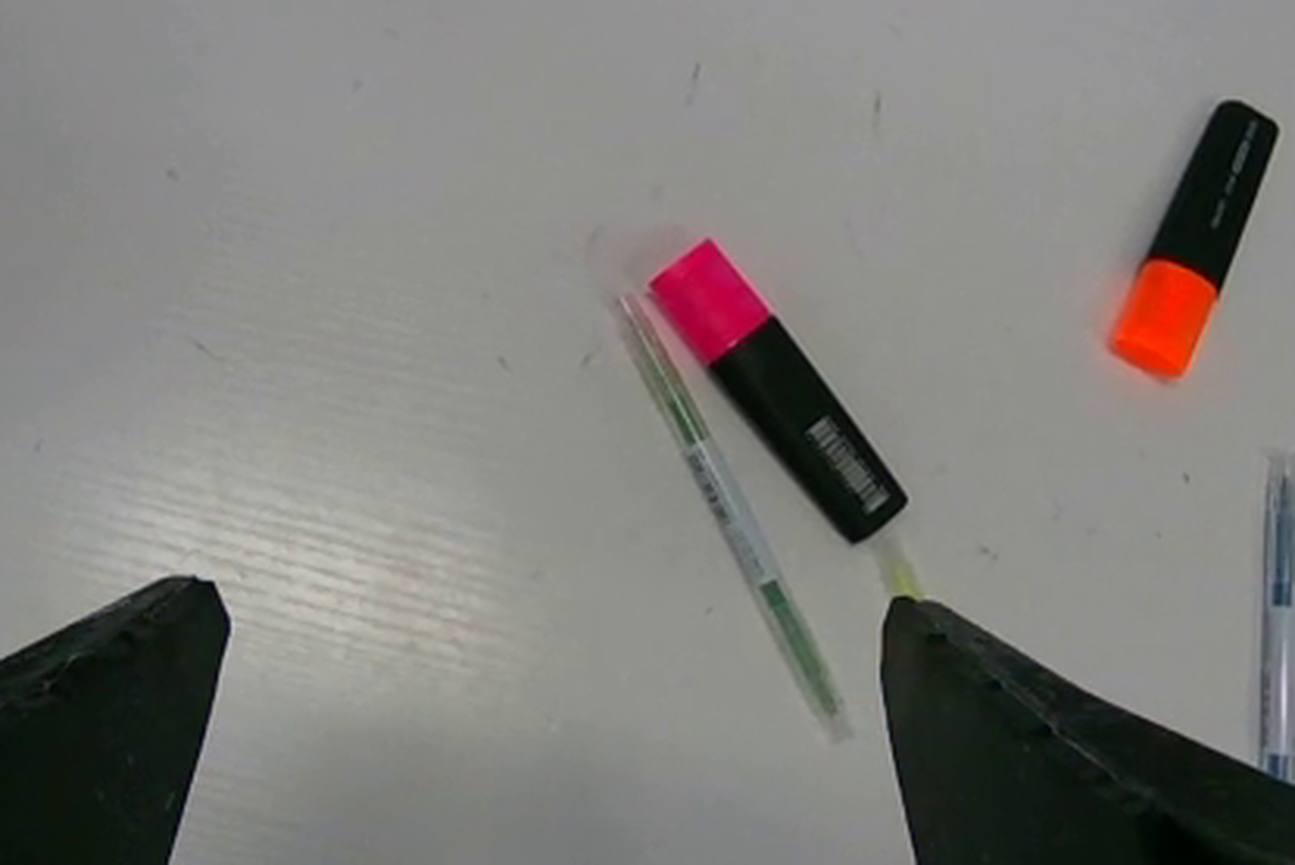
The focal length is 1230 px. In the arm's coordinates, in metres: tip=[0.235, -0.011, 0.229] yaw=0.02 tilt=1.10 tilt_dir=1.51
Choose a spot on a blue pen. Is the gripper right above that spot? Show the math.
Blue pen: pixel (1280, 616)
Going straight down, the gripper lands at: (454, 687)
Gap right in the image ≈ 0.273 m
Gap up in the image ≈ 0.026 m
Image right, in the arm's axes = (cos(yaw), sin(yaw)) = (cos(0.02), sin(0.02)) = (1.000, 0.020)
Image up, in the arm's axes = (-sin(yaw), cos(yaw)) = (-0.020, 1.000)
Move = gap right × image right + gap up × image up = 0.273 × (1.000, 0.020) + 0.026 × (-0.020, 1.000) = (0.272, 0.031) m
Target = tip + move = (0.235, -0.011) + (0.272, 0.031) = (0.507, 0.020) m
Distance to move = √(0.272² + 0.031²) = 0.274 m
Lined up (within 0.02 m)? 0.274 ≥ 0.02, so no
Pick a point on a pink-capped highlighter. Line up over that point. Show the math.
Pink-capped highlighter: pixel (775, 385)
Going straight down, the gripper lands at: (454, 687)
Gap right in the image ≈ 0.094 m
Gap up in the image ≈ 0.091 m
Image right, in the arm's axes = (cos(yaw), sin(yaw)) = (cos(0.02), sin(0.02)) = (1.000, 0.020)
Image up, in the arm's axes = (-sin(yaw), cos(yaw)) = (-0.020, 1.000)
Move = gap right × image right + gap up × image up = 0.094 × (1.000, 0.020) + 0.091 × (-0.020, 1.000) = (0.092, 0.093) m
Target = tip + move = (0.235, -0.011) + (0.092, 0.093) = (0.327, 0.082) m
Distance to move = √(0.092² + 0.093²) = 0.131 m
Lined up before moving (within 0.02 m)? 0.131 ≥ 0.02, so no
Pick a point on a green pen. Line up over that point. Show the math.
Green pen: pixel (728, 507)
Going straight down, the gripper lands at: (454, 687)
Gap right in the image ≈ 0.082 m
Gap up in the image ≈ 0.055 m
Image right, in the arm's axes = (cos(yaw), sin(yaw)) = (cos(0.02), sin(0.02)) = (1.000, 0.020)
Image up, in the arm's axes = (-sin(yaw), cos(yaw)) = (-0.020, 1.000)
Move = gap right × image right + gap up × image up = 0.082 × (1.000, 0.020) + 0.055 × (-0.020, 1.000) = (0.081, 0.057) m
Target = tip + move = (0.235, -0.011) + (0.081, 0.057) = (0.316, 0.046) m
Distance to move = √(0.081² + 0.057²) = 0.099 m
Lined up before moving (within 0.02 m)? 0.099 ≥ 0.02, so no
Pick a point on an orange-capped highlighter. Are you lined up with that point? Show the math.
Orange-capped highlighter: pixel (1193, 238)
Going straight down, the gripper lands at: (454, 687)
Gap right in the image ≈ 0.240 m
Gap up in the image ≈ 0.149 m
Image right, in the arm's axes = (cos(yaw), sin(yaw)) = (cos(0.02), sin(0.02)) = (1.000, 0.020)
Image up, in the arm's axes = (-sin(yaw), cos(yaw)) = (-0.020, 1.000)
Move = gap right × image right + gap up × image up = 0.240 × (1.000, 0.020) + 0.149 × (-0.020, 1.000) = (0.237, 0.154) m
Target = tip + move = (0.235, -0.011) + (0.237, 0.154) = (0.472, 0.143) m
Distance to move = √(0.237² + 0.154²) = 0.283 m
Lined up (within 0.02 m)? 0.283 ≥ 0.02, so no
